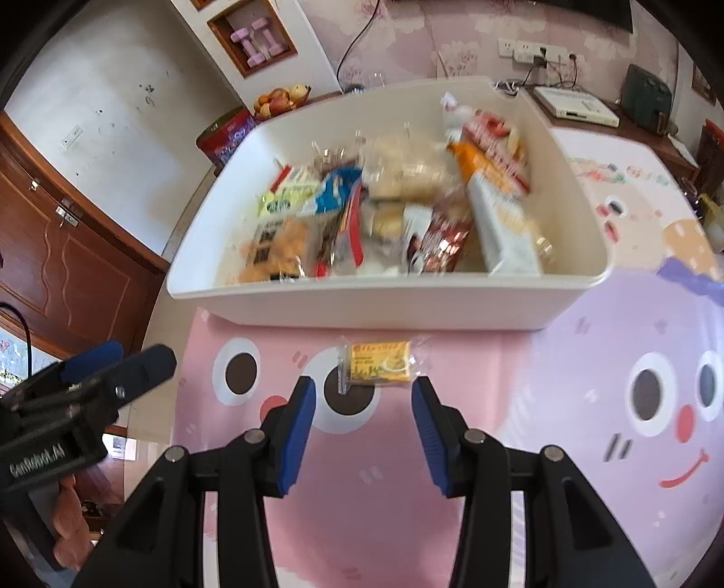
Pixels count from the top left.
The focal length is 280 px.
Estimate the distance from the camera to pixel <442, 169>. (in mm) 172mm
which of pixel <354, 189> and pixel <496, 403> does the camera see from farther away pixel <354, 189>
hey which is further back, pixel <282, 402> or the white plastic bin at pixel <385, 303> pixel <282, 402>
The pink cartoon-face table mat at pixel <371, 497> — depth? (in mm) 164mm
Pixel <282, 402> to the white plastic bin at pixel <385, 303>, how far? (in mm) 130mm
